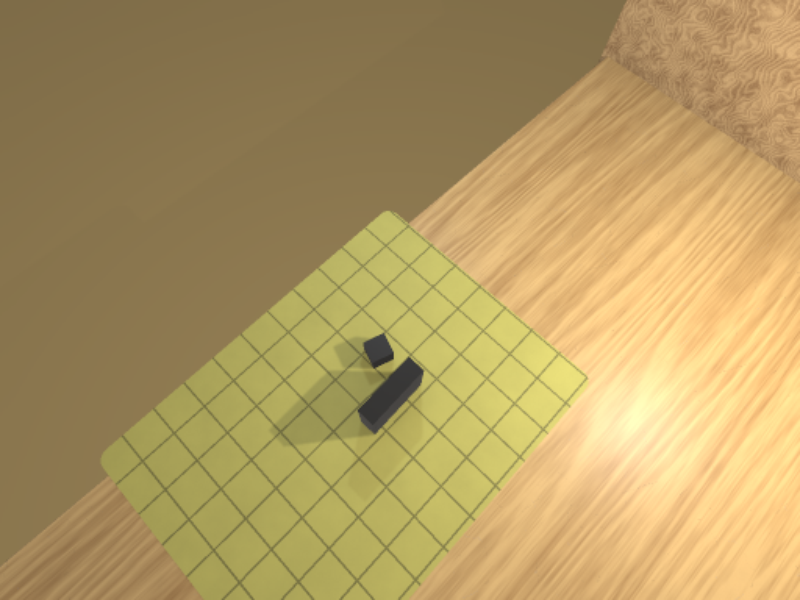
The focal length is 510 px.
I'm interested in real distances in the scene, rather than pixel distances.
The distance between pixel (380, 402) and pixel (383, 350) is 94 mm.
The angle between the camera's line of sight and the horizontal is 67°.
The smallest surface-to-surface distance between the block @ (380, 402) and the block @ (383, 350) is 27 mm.
